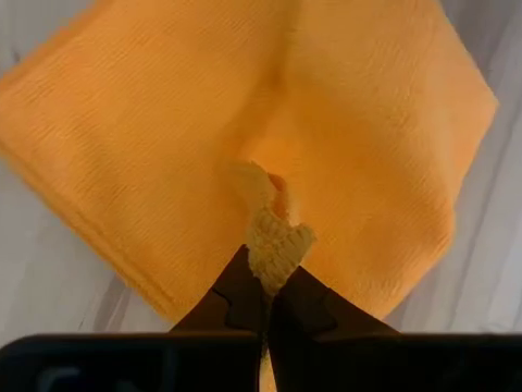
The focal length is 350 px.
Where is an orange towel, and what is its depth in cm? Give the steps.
Location: (324, 88)
Opposite edges: (7, 160), (471, 160)
Span in the image = 471 − 7 = 464 px
True span ≈ 20.6 cm
Distance from the camera = focal length × true span ÷ span in the image = 350 × 20.6 ÷ 464 = 15.5 cm
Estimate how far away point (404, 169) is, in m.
0.151
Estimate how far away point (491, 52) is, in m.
0.186
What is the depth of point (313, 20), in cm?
15.4
